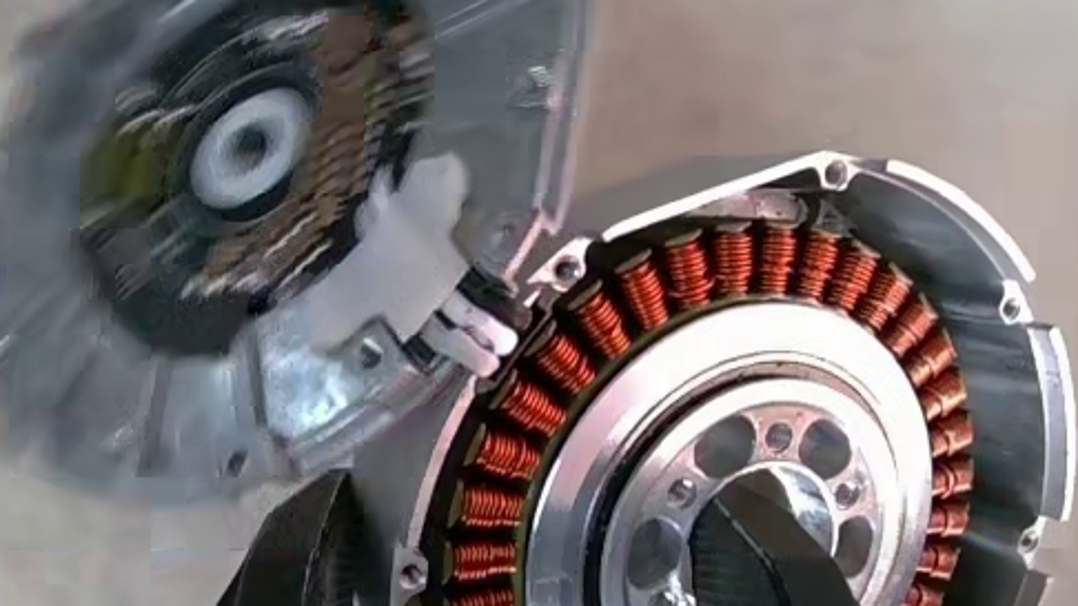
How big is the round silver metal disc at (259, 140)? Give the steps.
Physical span ≈ 2.0 cm
Edge pixels: (196, 196), (305, 101)
Span in pixels = √((305 - 196)² + (196 - 101)²) = 145 px
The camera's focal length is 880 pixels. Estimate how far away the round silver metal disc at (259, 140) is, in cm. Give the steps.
Distance = focal length · physical span / span in pixels = 880 · 2.0 / 145 = 12.1 cm
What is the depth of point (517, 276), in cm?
8.7
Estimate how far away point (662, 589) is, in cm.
10.0
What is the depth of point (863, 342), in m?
0.10
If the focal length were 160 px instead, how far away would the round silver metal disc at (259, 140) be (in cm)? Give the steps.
Distance = focal length · physical span / span in pixels = 160 · 2.0 / 145 = 2.2 cm
